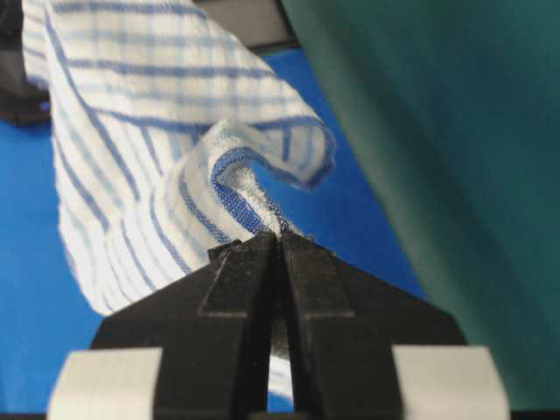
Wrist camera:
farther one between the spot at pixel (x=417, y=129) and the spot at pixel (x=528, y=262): The spot at pixel (x=417, y=129)
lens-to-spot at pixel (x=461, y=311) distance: 0.59 metres
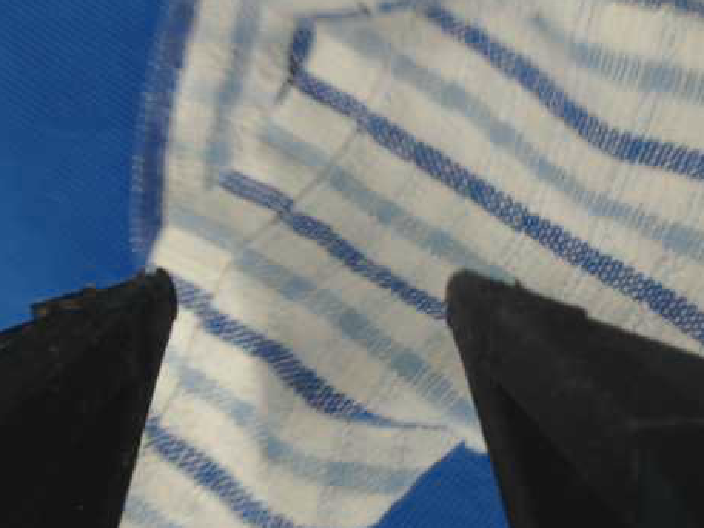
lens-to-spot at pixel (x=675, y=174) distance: 0.19 metres
